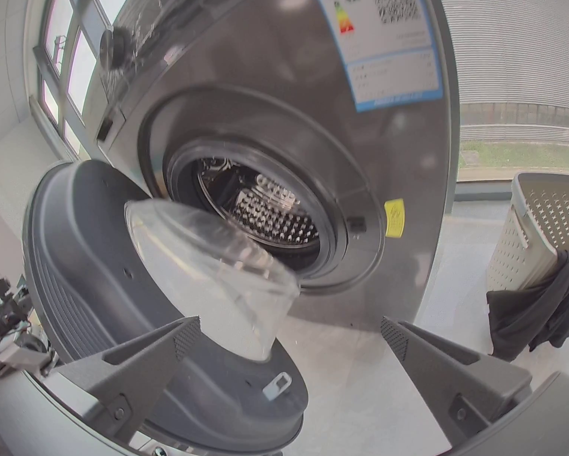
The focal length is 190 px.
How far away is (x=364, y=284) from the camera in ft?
1.021

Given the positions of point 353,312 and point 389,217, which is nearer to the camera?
point 389,217

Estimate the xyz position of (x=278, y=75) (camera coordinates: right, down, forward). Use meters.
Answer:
(-0.005, -0.119, 0.126)

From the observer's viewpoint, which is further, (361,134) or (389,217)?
(389,217)

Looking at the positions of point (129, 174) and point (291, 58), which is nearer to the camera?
point (291, 58)

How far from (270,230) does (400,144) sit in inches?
16.07

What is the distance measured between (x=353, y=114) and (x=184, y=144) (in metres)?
0.211

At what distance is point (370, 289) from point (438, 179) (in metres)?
0.233

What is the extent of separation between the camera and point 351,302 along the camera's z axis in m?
0.382

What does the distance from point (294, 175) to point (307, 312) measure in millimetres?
448

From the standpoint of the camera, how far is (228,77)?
0.138 metres

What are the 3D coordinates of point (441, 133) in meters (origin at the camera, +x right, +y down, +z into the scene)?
(0.119, -0.071, 0.112)

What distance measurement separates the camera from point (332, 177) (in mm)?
187

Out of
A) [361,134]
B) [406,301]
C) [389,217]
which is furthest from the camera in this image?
[406,301]

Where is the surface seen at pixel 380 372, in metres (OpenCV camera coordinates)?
(0.258, 0.393, 0.420)

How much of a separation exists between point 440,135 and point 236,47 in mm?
173

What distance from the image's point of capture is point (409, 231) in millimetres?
193

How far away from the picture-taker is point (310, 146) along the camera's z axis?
6.67 inches

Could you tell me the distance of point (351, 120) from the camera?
13.5cm

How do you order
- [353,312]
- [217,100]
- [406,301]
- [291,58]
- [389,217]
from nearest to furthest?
[291,58], [217,100], [389,217], [406,301], [353,312]

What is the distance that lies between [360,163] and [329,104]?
58mm

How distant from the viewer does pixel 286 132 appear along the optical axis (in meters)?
0.167

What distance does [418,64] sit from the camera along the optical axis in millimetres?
86
